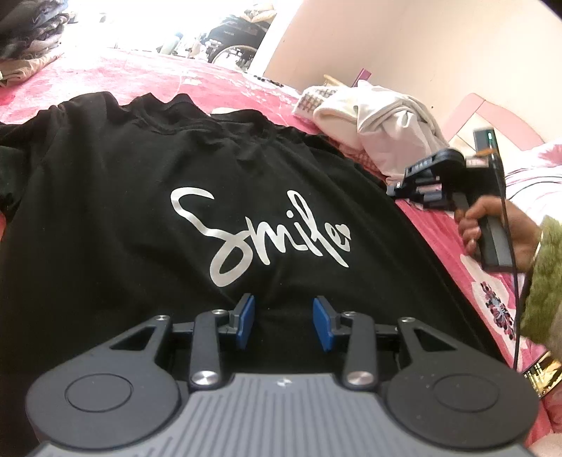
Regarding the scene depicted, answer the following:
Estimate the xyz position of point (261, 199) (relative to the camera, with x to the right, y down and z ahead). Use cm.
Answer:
(-1.9, -3.6, 22.9)

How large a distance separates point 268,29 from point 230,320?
1.954 meters

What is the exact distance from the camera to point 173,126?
25.4cm

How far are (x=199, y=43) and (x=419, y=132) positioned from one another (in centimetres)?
196.4

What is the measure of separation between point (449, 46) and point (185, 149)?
1848 mm

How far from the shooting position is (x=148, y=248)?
14.3 cm

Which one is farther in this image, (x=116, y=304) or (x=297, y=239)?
(x=297, y=239)

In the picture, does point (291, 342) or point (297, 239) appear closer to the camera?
point (291, 342)

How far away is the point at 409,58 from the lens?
1.328 metres

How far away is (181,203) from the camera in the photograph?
182 millimetres

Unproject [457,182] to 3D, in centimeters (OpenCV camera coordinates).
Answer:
(20.5, -6.8, 25.5)

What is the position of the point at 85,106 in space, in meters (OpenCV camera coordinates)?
(-0.202, -0.137, 0.184)

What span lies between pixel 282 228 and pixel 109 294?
139mm

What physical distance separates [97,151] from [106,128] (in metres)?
0.053

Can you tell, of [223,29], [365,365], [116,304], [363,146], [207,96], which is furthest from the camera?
[223,29]

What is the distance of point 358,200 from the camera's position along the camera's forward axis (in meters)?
0.299

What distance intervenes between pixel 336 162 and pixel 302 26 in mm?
1499

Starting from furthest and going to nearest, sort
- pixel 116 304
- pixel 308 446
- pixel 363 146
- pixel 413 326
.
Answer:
1. pixel 363 146
2. pixel 116 304
3. pixel 413 326
4. pixel 308 446

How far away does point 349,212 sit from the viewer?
267 millimetres

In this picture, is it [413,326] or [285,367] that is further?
[285,367]

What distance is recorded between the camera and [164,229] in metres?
0.158

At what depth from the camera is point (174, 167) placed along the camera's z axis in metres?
0.206

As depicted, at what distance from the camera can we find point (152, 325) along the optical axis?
8.6cm
